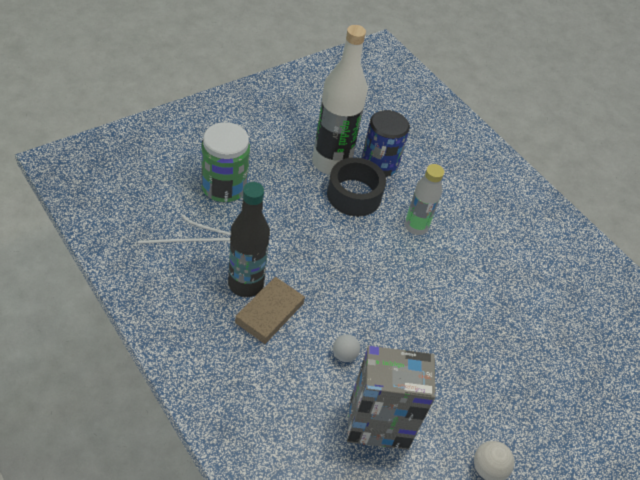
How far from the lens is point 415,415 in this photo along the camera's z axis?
105.1 centimetres

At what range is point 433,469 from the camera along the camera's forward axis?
1.124m

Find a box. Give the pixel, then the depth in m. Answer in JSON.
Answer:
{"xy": [391, 397], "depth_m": 1.017}

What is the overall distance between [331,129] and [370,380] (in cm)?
52.7

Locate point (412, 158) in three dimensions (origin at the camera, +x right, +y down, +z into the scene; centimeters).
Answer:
(18.0, -15.9, 151.6)

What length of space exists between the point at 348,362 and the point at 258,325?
0.152 meters

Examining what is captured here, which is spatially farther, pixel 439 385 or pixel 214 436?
pixel 439 385

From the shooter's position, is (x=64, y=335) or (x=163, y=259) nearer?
(x=163, y=259)

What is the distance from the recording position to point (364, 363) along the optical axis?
1055 millimetres

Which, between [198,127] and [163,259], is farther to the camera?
[198,127]

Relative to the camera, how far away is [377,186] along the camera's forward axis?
139.2cm

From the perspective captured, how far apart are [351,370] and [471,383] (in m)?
0.191

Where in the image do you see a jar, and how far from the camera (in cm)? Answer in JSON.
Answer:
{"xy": [224, 161], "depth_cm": 130.3}

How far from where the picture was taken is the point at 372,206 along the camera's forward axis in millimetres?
1397

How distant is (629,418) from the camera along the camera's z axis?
3.989 feet

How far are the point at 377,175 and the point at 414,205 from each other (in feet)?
0.341

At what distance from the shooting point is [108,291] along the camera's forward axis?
1.244 m

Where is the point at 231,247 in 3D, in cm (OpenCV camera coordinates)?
(-13.6, 1.1, 119.1)

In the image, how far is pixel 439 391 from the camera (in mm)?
1205
